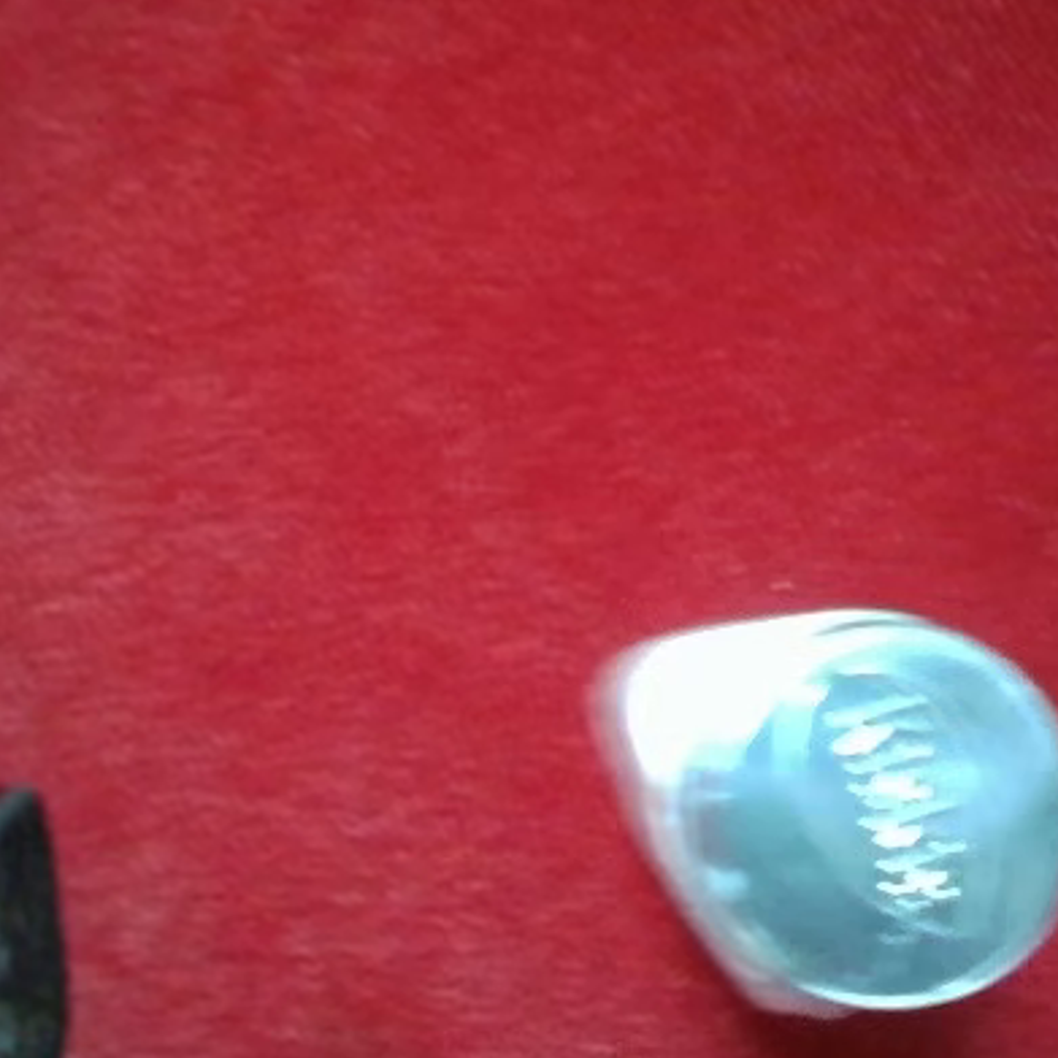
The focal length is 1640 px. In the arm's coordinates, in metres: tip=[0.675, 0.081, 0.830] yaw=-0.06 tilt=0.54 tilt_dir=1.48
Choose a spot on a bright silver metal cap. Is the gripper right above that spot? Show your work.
Bright silver metal cap: at (853, 791)
Spot straight below the gripper: (608, 811)
Offset right in the picture: about 0.017 m
Offset up in the picture: about 0.006 m
Picture right, in the arm's axes = (cos(yaw), sin(yaw)) = (cos(-0.06), sin(-0.06)) = (0.998, -0.060)
Picture up, in the arm's axes = (-sin(yaw), cos(yaw)) = (0.060, 0.998)
Move = offset right * picture right + offset up * picture up = 0.017 * (0.998, -0.060) + 0.006 * (0.060, 0.998) = (0.017, 0.005) m
Target = tip + move = (0.675, 0.081) + (0.017, 0.005) = (0.692, 0.086) m
Distance to move = sqrt(0.017^2 + 0.005^2) = 0.018 m
Lined up (within 0.02 m)? 0.018 < 0.02, so yes
